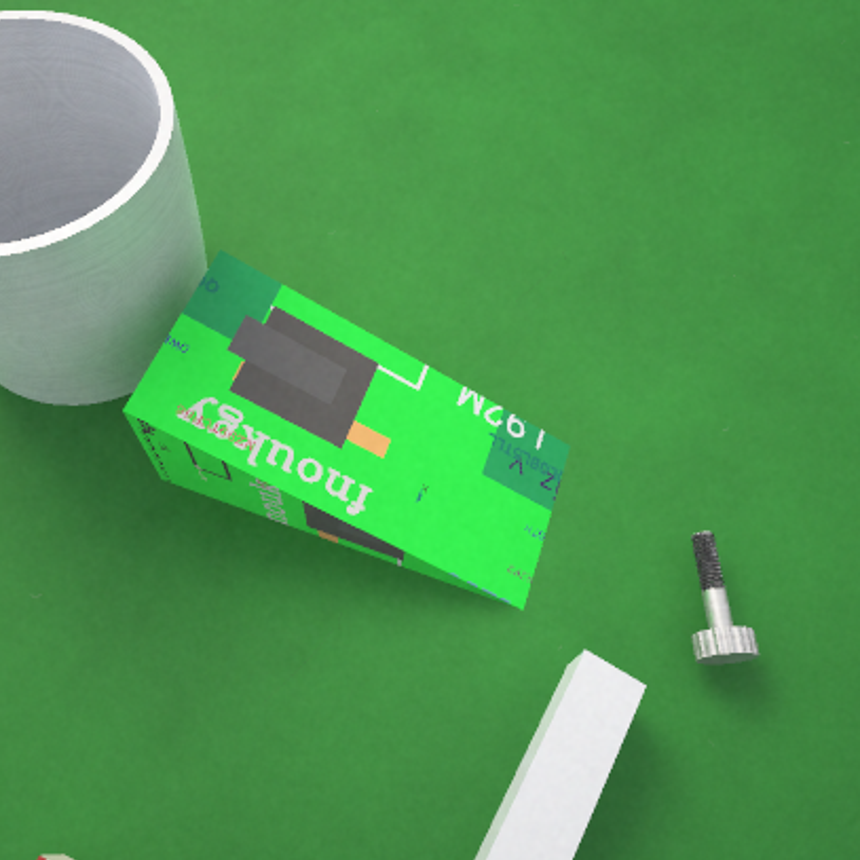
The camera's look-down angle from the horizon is 64°.
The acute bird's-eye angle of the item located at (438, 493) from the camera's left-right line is 19°.
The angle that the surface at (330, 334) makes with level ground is 22°.
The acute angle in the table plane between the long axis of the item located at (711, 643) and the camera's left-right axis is 88°.
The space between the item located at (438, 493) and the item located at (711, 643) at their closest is 0.05 metres.
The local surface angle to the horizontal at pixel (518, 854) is 0°.
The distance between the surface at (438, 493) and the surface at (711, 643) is 0.10 metres.
